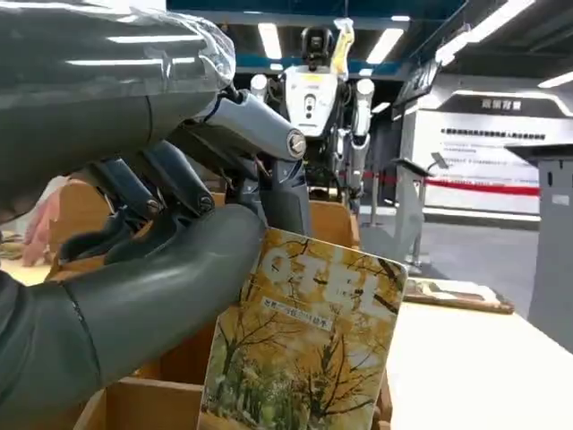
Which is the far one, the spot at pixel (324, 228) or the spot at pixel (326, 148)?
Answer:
spot at pixel (326, 148)
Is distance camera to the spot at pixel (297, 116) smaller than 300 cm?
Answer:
Yep.
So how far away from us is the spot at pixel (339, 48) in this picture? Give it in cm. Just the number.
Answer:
204
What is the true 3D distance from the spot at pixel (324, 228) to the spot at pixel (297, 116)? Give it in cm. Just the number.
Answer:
188
